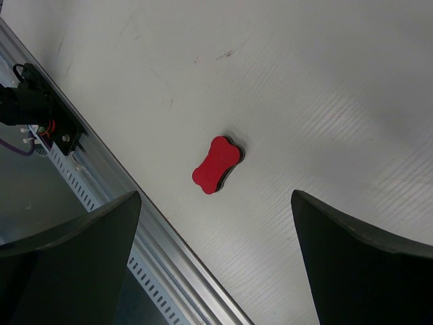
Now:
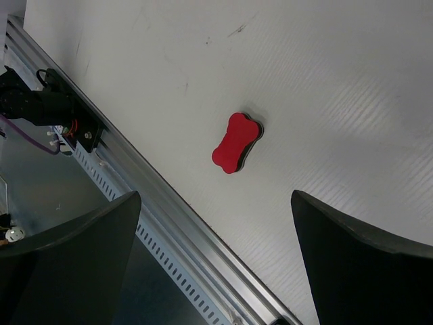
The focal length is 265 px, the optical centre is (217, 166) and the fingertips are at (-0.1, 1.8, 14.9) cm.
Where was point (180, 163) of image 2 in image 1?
[160, 177]
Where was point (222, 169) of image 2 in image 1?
[202, 189]
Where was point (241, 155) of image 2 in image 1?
[221, 177]
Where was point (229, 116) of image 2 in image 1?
[212, 138]
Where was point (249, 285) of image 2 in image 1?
[220, 301]
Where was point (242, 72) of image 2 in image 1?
[228, 96]
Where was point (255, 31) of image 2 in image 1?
[243, 58]
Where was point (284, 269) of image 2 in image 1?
[255, 288]
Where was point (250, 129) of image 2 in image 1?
[232, 154]
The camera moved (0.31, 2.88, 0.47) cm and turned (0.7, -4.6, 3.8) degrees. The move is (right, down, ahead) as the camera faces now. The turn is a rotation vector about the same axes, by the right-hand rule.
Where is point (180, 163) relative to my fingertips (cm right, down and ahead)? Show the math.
In image 1: (160, 177)
Lens distortion: small
With the camera's turn undone = (160, 177) rotated by (-0.7, 4.6, -3.8) degrees = (183, 183)
Disparity in y = 183 - 163 = 20 px
Pixels from centre = 183 - 166 = 17 px
Depth = (focal length * move down - pixels from centre * move ahead) / disparity = (265 * 2.88 - 17 * 0.47) / 20 = (763.2 - 7.99) / 20 = 755.21 / 20 = 37.8 cm
Right of the camera = (x - centre x) * depth / focal length = (180 - 217) * 37.8 / 265 = -5.3 cm
Down from the camera = (y - centre y) * depth / focal length = (163 - 166) * 37.8 / 265 = -0.4 cm
Offset = (right, down, depth) - fingertips = (-5.3, -0.4, 37.8) - (-0.1, 1.8, 14.9) = (-5.2, -2.2, 22.9) cm
If I closed now, would that point be between the fingertips? no
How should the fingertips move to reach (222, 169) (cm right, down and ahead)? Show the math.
In image 1: (202, 189)
Lens distortion: small
With the camera's turn undone = (202, 189) rotated by (-0.7, 4.6, -3.8) degrees = (225, 192)
Disparity in y = 192 - 169 = 23 px
Pixels from centre = 192 - 166 = 26 px
Depth = (focal length * move down - pixels from centre * move ahead) / disparity = (265 * 2.88 - 26 * 0.47) / 23 = (763.2 - 12.22) / 23 = 750.98 / 23 = 32.7 cm
Right of the camera = (x - centre x) * depth / focal length = (222 - 217) * 32.7 / 265 = 0.6 cm
Down from the camera = (y - centre y) * depth / focal length = (169 - 166) * 32.7 / 265 = 0.4 cm
Offset = (right, down, depth) - fingertips = (0.6, 0.4, 32.7) - (-0.1, 1.8, 14.9) = (0.7, -1.4, 17.8) cm
If I closed now, would that point be between the fingertips? no
